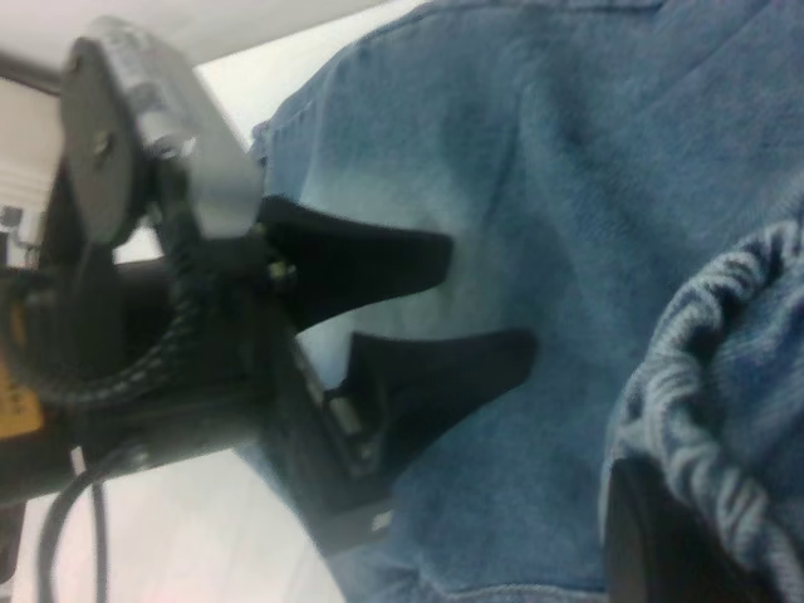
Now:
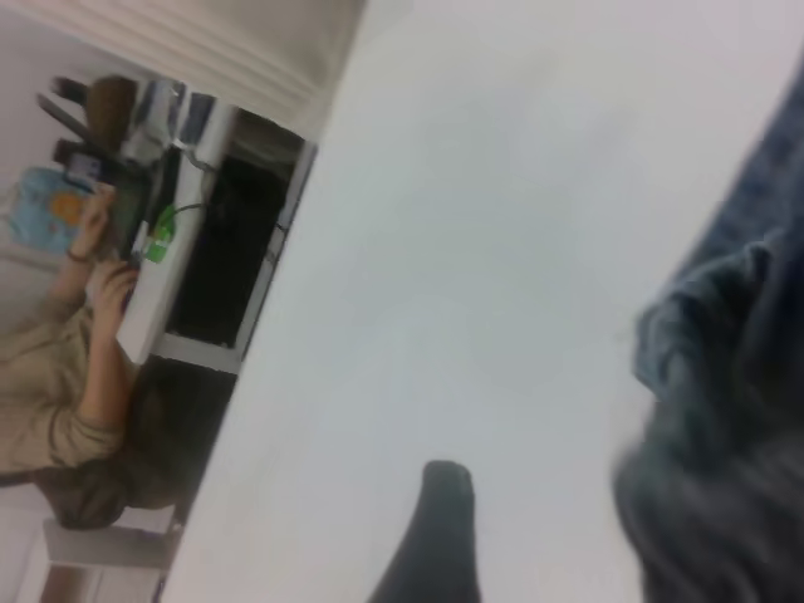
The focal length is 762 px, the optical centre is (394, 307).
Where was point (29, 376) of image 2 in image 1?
out of view
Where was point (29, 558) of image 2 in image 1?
out of view
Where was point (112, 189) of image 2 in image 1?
out of view
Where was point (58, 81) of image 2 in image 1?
out of view
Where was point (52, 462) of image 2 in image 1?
out of view
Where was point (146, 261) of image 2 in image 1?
out of view
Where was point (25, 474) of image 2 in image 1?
out of view
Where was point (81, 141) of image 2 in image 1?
out of view
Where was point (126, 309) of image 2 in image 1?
out of view
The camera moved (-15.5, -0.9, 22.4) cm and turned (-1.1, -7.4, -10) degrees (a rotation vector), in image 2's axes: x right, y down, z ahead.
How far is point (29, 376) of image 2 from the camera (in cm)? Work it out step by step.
In image 1: out of view, so can't triangulate
Estimated depth ≈ 180.1 cm
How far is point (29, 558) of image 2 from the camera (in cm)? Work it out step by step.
In image 1: out of view, so can't triangulate
Estimated depth ≈ 297.3 cm
